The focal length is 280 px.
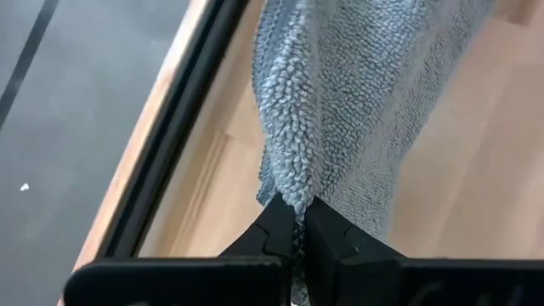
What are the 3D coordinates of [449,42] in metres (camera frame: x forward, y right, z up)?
(0.166, 0.107, 0.069)

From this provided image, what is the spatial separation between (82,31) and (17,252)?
3.339ft

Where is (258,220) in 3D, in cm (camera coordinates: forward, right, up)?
(7.6, -0.4, -1.8)

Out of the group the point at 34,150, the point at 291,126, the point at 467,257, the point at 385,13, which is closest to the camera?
the point at 291,126

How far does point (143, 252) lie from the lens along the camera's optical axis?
0.648 ft

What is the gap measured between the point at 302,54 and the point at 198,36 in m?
0.12

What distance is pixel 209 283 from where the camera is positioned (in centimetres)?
3.5

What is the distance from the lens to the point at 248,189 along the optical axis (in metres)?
0.19

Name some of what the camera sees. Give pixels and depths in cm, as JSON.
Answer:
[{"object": "grey-blue towel", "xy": [292, 201], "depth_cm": 9.0}]

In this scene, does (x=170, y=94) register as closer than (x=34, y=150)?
Yes

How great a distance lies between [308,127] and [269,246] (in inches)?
1.84

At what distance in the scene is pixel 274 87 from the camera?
0.315ft

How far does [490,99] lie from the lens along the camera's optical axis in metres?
0.17

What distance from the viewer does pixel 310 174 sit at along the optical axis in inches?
3.64

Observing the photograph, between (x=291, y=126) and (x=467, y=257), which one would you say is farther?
(x=467, y=257)

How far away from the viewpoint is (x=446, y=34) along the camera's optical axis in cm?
16.3

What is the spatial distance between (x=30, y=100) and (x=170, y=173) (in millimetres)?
1494

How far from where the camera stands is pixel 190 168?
0.20 metres
